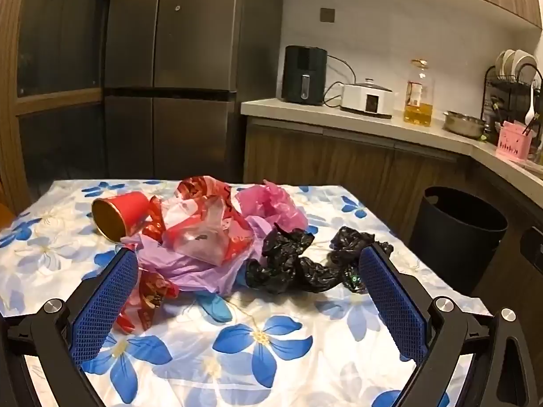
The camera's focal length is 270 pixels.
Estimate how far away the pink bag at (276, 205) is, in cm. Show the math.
Physical size ≈ 11.6 cm
Opposite edges: (238, 192), (305, 216)
Apparent size = √((305 - 238)² + (216 - 192)²) = 71 px
Distance from the camera = focal length × physical size / apparent size = 270 × 11.6 / 71 = 44.1 cm
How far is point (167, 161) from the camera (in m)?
1.146
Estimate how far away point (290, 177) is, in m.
1.118
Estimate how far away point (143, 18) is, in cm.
97.3
